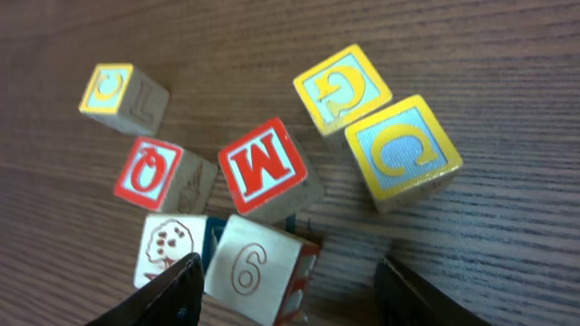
Prompt: Robot, how far up or down in your own frame do you need to shift to line up with the whitish block near (168, 177)?
Response: Up by 12 mm

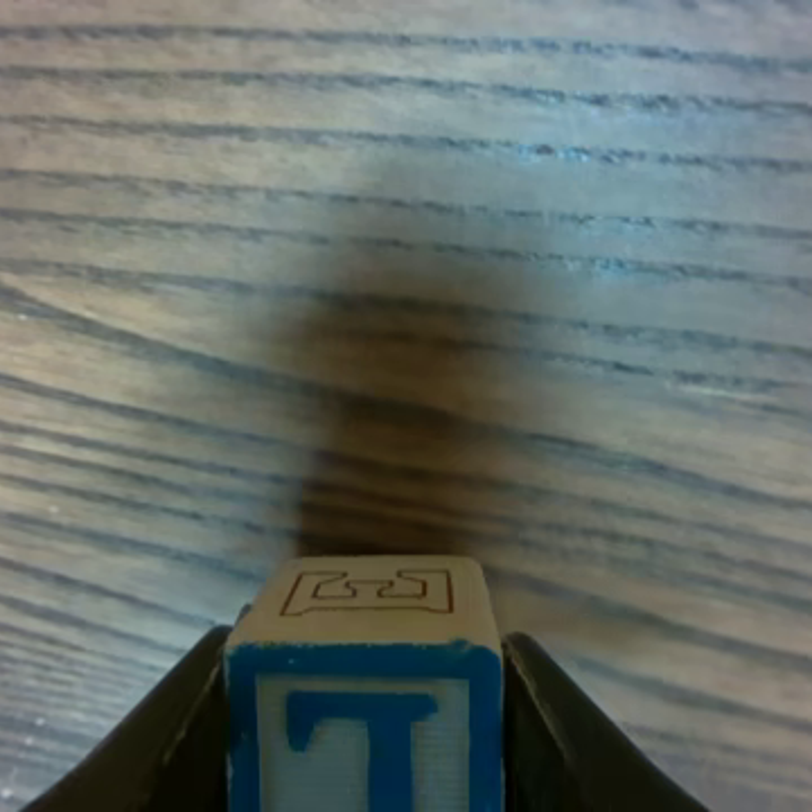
Prompt: Robot, how far up or down in your own frame do you need to shift to line up with the whitish block near (362, 650)?
Response: Up by 14 mm

